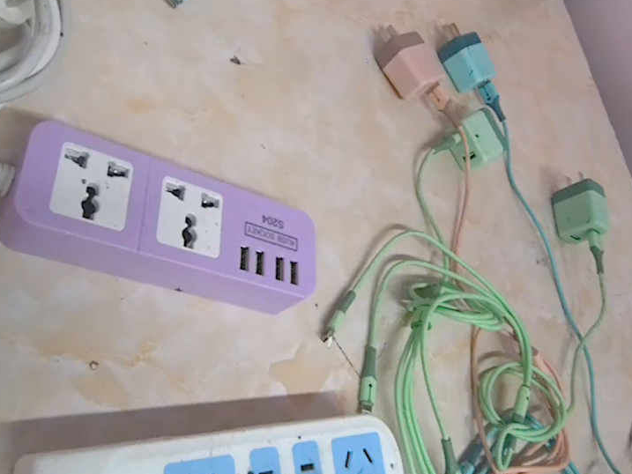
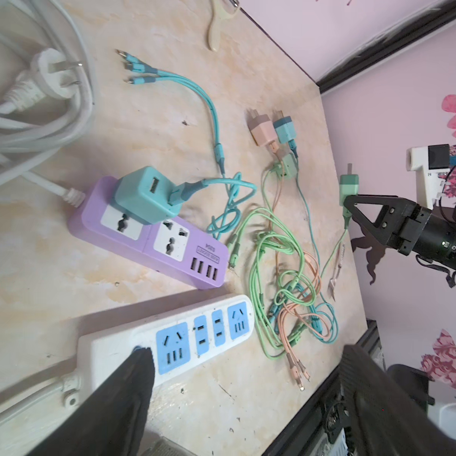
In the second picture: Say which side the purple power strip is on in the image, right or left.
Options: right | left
left

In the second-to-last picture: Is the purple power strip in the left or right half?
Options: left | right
left

